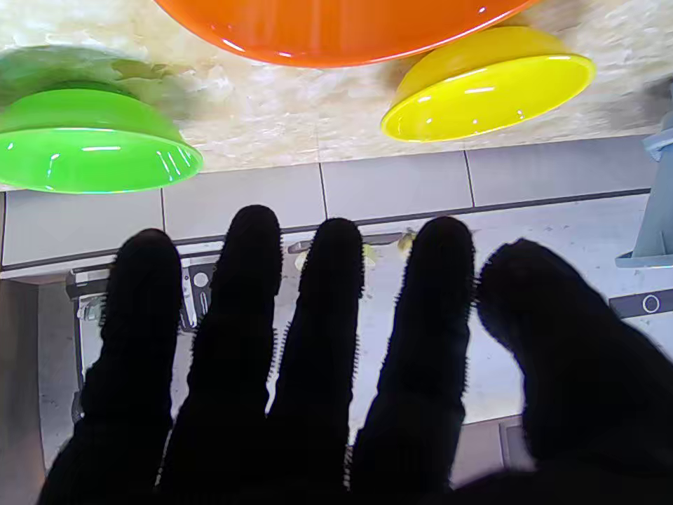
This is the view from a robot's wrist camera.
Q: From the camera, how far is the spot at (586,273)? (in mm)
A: Roughly 677 mm from the viewpoint.
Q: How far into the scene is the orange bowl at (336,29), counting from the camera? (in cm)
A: It's 18.7 cm away.
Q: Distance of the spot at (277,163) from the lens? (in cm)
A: It's about 54.5 cm away.
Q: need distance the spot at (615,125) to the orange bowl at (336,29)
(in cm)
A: approx 58.9 cm
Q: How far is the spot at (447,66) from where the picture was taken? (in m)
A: That's 0.266 m.
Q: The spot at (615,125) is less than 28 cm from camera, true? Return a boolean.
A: false
